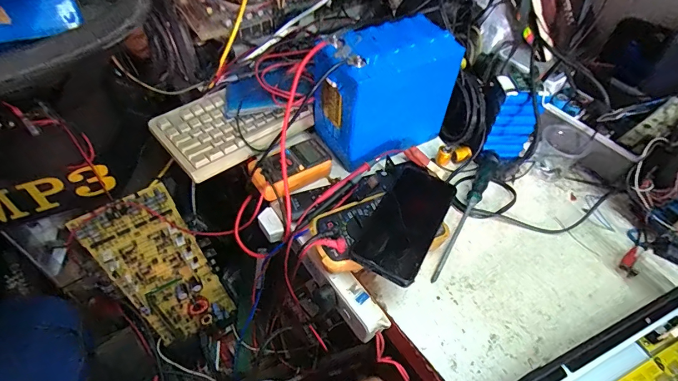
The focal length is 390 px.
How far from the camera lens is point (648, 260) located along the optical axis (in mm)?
509

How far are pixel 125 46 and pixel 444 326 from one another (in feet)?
2.252

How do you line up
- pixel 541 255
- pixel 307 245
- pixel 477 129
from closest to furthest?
pixel 307 245 < pixel 541 255 < pixel 477 129

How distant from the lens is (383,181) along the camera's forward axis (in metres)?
0.548

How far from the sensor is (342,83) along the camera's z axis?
508 millimetres

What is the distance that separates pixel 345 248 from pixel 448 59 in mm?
300

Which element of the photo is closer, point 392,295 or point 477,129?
point 392,295

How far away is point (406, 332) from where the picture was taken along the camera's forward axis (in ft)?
1.427

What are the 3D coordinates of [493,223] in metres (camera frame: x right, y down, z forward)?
(0.215, 0.046, 0.542)

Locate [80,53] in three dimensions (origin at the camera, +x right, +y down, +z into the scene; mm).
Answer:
(-271, -143, 405)

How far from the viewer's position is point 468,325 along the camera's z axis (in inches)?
17.52

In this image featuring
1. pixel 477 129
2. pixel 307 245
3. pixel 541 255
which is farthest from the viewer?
pixel 477 129

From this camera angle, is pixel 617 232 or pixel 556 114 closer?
pixel 617 232

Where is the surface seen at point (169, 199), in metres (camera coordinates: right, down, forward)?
(-0.288, 0.016, 0.656)

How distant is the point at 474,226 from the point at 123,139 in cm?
54.7

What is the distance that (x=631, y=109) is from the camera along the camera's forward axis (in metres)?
0.529

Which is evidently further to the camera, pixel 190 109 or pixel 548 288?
pixel 190 109

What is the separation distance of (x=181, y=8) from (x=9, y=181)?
0.367m

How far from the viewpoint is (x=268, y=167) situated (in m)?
0.546

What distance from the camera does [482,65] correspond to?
66.6 cm

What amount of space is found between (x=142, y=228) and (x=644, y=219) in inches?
30.33

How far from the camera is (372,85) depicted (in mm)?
495

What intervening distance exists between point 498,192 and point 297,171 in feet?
0.981
